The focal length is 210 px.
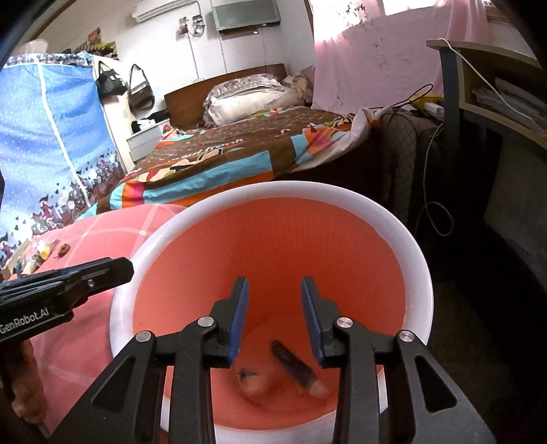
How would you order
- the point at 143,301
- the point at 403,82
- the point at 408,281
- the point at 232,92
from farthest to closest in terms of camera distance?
the point at 232,92 > the point at 403,82 > the point at 143,301 > the point at 408,281

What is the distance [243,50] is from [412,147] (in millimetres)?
2343

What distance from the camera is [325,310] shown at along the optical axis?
0.281 feet

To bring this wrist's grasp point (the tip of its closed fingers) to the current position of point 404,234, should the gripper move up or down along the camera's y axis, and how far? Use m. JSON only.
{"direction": "up", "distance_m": 0.032}

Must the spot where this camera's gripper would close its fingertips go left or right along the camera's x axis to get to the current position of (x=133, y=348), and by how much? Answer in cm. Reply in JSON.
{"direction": "left", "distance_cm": 5.3}

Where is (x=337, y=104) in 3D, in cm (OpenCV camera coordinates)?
(44.5, -83.3, 119.2)

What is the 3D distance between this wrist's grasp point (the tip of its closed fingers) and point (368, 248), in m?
0.12

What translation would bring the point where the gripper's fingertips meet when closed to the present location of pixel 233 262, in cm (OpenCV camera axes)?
(-5.1, 0.8, 14.6)

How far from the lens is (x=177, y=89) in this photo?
1860 mm

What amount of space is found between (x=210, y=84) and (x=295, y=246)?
91.97 inches

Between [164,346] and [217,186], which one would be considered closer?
[164,346]

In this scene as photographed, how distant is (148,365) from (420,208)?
2.076 feet

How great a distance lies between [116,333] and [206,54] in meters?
2.67

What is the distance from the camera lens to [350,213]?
8.20 inches

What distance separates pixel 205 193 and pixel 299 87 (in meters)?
1.68

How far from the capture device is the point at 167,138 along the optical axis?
1.63 meters

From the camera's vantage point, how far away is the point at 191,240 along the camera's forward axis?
0.799 ft

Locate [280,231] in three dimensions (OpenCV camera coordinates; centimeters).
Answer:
(1.1, 0.4, 26.4)

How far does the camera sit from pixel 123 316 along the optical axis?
0.449 feet

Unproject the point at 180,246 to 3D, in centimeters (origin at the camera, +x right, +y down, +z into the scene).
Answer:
(-10.8, 2.1, 23.4)

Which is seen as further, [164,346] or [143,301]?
[143,301]

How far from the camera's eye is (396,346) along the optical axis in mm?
62

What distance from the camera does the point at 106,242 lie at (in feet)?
0.69

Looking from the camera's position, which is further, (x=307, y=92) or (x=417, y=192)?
(x=307, y=92)

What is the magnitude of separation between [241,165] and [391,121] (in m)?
0.45

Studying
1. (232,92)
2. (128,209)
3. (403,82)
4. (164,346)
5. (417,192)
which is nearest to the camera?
(164,346)

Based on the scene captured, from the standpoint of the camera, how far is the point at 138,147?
1730 millimetres
